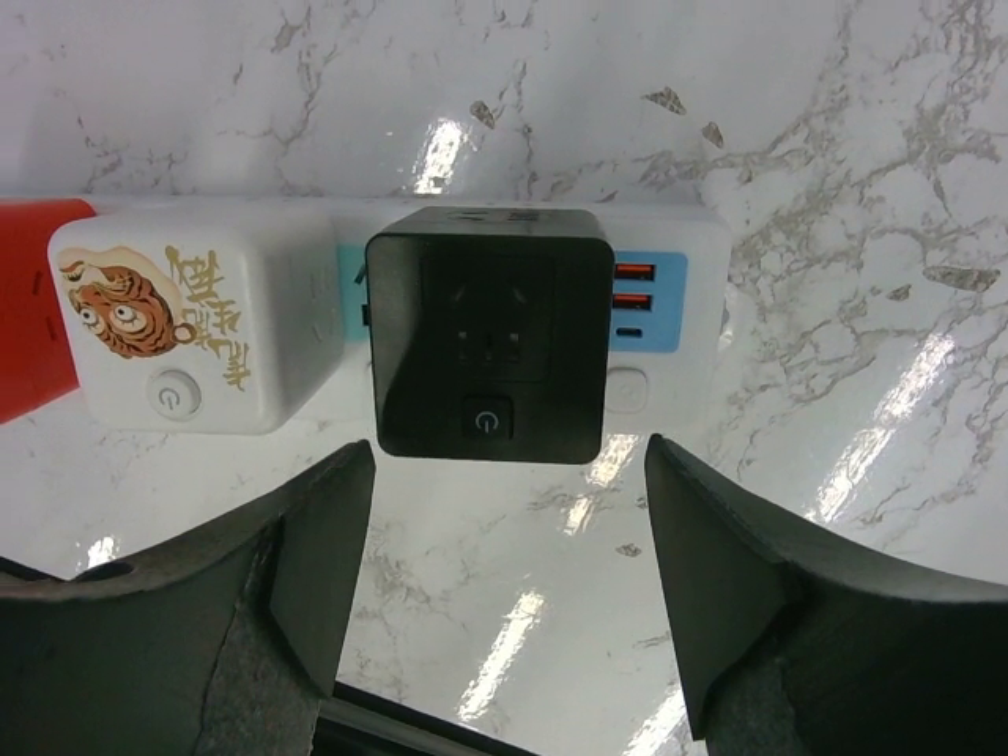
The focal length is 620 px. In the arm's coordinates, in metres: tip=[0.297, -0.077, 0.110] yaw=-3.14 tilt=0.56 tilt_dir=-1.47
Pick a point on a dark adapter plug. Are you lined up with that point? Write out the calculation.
Dark adapter plug: pixel (492, 298)
Where the gripper would land: (509, 437)
Error right in the image ≈ -0.003 m
Error up in the image ≈ 0.037 m
Image right, in the arm's axes = (cos(yaw), sin(yaw)) = (cos(-3.14), sin(-3.14)) = (-1.000, -0.002)
Image up, in the arm's axes = (-sin(yaw), cos(yaw)) = (0.002, -1.000)
Move = error right × image right + error up × image up = -0.003 × (-1.000, -0.002) + 0.037 × (0.002, -1.000) = (0.003, -0.037) m
New position = tip + move = (0.297, -0.077) + (0.003, -0.037) = (0.300, -0.114) m
Distance to move = √(0.003² + (-0.037)²) = 0.037 m
Lined up (within 0.02 m)? 0.037 ≥ 0.02, so no
